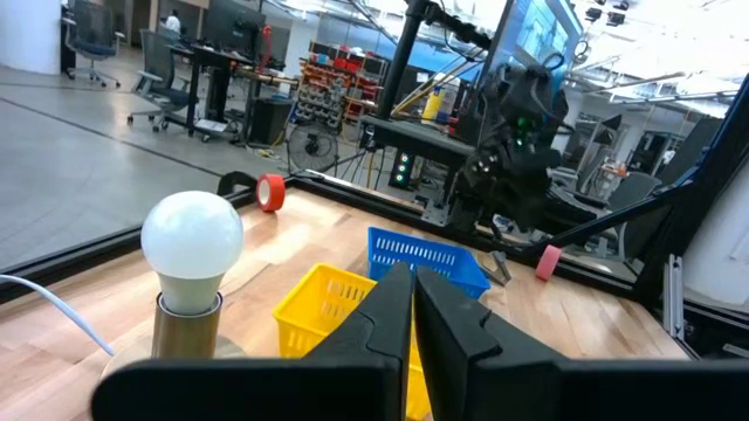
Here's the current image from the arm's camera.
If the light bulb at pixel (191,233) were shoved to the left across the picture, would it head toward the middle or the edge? the edge
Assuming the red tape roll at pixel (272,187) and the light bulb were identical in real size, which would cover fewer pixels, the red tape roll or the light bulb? the red tape roll
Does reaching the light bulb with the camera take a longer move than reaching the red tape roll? no
